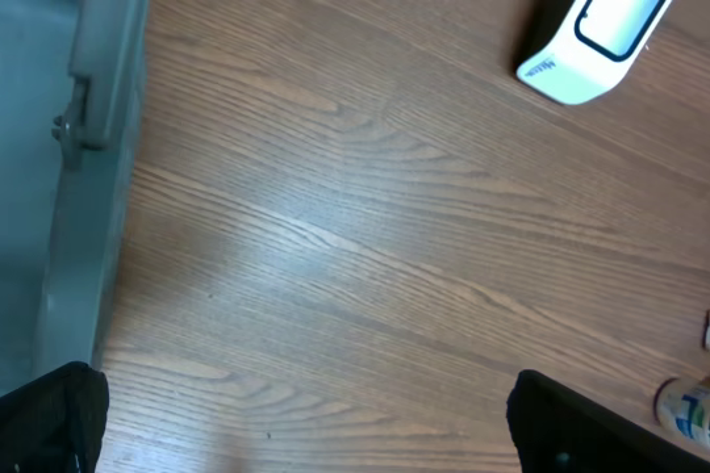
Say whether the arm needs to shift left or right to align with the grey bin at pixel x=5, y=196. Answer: Left
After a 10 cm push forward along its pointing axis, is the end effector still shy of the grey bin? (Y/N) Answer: Y
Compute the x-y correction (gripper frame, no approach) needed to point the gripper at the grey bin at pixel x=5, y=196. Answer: Left by 25.3 cm and down by 5.4 cm
